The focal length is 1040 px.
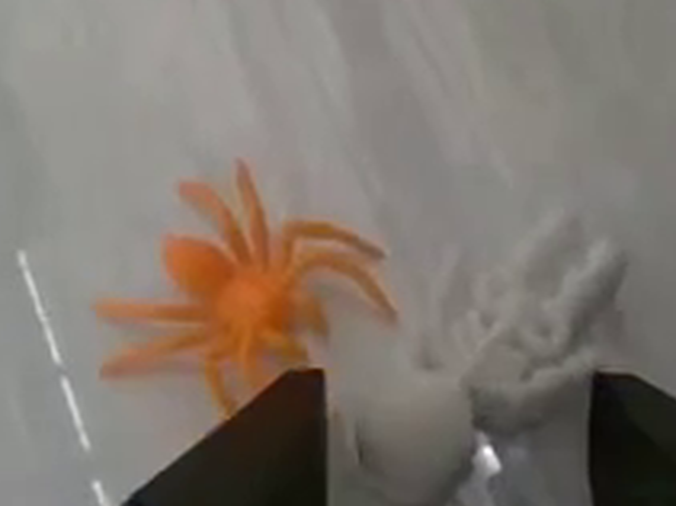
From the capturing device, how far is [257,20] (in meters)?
0.13

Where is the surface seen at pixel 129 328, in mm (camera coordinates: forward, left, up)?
(118, 23, -8)

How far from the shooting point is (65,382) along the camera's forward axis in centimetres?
11.7

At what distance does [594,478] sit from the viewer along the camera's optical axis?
0.10 metres

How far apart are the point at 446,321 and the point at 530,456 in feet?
0.06

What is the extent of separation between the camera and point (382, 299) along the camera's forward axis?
0.12m

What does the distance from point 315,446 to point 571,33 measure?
0.07 m

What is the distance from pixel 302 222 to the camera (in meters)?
0.12

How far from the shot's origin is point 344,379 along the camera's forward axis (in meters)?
0.11

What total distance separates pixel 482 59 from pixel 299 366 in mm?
44

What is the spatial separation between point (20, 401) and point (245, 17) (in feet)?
0.18

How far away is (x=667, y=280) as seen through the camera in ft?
0.37

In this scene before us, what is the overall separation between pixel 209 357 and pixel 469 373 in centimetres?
2.9

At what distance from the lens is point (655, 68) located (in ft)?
0.40

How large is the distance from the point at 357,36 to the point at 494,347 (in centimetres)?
4.3

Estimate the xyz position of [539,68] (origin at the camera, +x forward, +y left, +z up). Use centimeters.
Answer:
(12.5, -2.4, 2.2)

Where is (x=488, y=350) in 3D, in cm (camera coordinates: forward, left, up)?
(11.0, -1.6, -1.0)

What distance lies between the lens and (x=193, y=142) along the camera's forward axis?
126 mm
